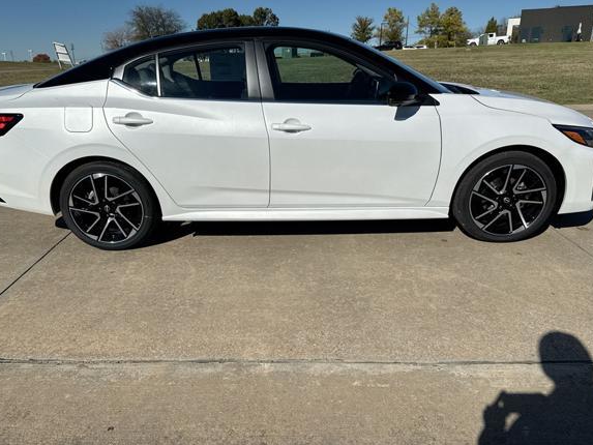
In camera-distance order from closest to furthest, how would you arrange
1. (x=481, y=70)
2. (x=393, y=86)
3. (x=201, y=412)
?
1. (x=201, y=412)
2. (x=393, y=86)
3. (x=481, y=70)

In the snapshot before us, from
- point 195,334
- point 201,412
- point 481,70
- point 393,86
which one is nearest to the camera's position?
point 201,412

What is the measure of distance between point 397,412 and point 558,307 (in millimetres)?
1415

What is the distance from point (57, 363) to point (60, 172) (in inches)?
66.5

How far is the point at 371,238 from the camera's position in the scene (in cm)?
399

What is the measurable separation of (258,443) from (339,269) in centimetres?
165

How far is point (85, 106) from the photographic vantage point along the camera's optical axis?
11.3ft

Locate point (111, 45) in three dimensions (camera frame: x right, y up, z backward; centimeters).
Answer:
(-1549, 1483, -3985)

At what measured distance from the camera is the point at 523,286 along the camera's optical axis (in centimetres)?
318

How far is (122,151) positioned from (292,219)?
135cm

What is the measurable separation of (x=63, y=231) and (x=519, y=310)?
374cm

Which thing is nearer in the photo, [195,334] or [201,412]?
[201,412]

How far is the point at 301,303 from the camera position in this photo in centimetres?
301

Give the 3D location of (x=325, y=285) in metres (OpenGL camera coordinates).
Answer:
(0.20, -0.43, -3.24)

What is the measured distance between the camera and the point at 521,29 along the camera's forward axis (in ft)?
260

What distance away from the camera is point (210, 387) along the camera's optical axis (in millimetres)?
2292

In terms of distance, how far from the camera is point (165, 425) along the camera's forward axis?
207cm

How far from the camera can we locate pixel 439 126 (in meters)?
3.47

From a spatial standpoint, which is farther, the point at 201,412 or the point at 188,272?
the point at 188,272

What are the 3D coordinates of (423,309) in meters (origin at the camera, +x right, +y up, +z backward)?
(0.78, -0.54, -2.91)

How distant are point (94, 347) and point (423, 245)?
252 cm

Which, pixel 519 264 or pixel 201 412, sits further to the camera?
pixel 519 264

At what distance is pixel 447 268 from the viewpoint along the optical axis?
11.3ft
